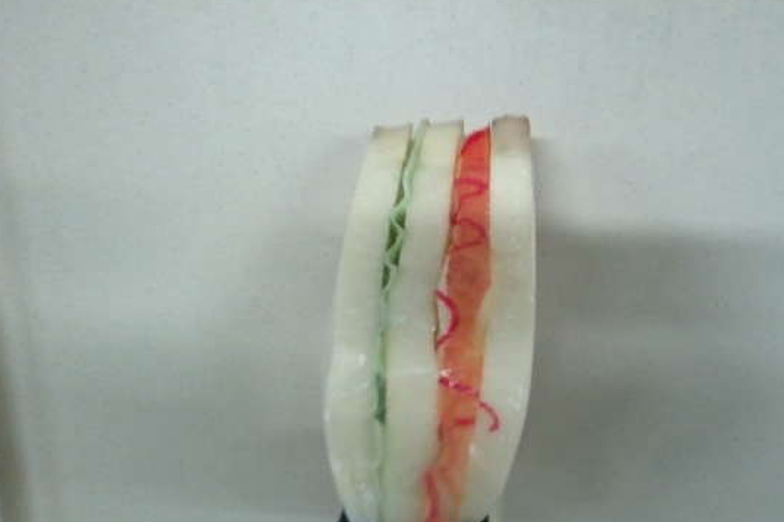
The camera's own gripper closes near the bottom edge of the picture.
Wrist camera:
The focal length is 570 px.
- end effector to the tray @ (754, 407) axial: 48 mm
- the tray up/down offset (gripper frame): Up: 15 mm
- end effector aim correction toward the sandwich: Right: 5 mm / up: 50 mm
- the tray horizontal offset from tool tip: Right: 119 mm
